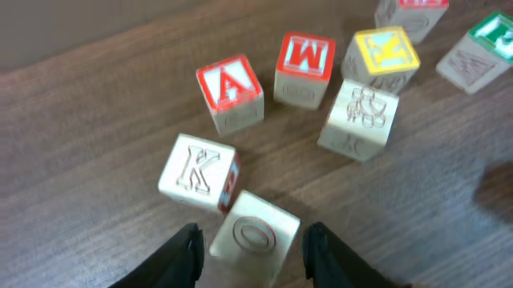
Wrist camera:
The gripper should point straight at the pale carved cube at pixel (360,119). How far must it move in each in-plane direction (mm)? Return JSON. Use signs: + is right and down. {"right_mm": 55, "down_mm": -24}
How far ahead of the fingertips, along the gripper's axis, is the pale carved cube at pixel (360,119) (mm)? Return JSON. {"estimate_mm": 59}
